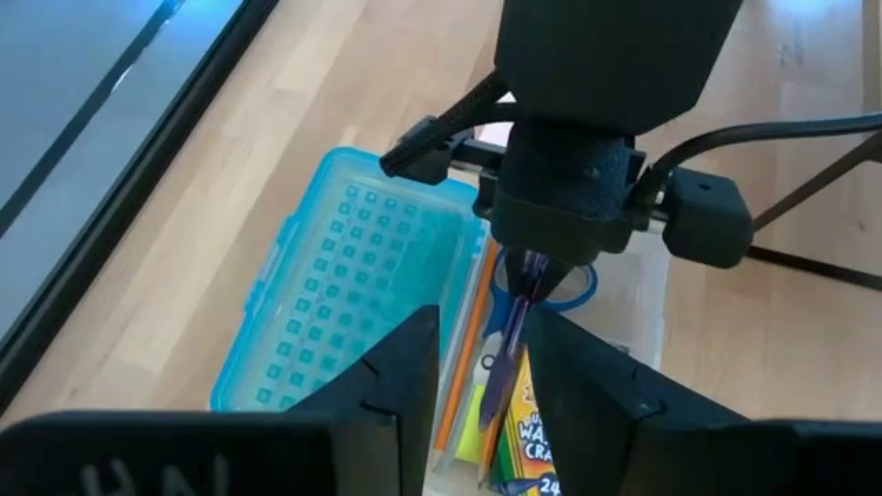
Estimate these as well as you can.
With respect to the fingers, the yellow-green crayon box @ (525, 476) is located on the right.
The horizontal offset in the image from the tool tip to the blue lid is 6.2 cm to the left.
Along the tool axis, the yellow-green crayon box sits beyond the tool tip by 11.0 cm.
The blue-handled scissors lie to the gripper's right.
The up/down offset of the yellow-green crayon box from the tool axis, in the gripper frame, is 16.3 cm down.
Looking down the gripper's axis, the fingertips are behind the blue lid by 24.6 cm.
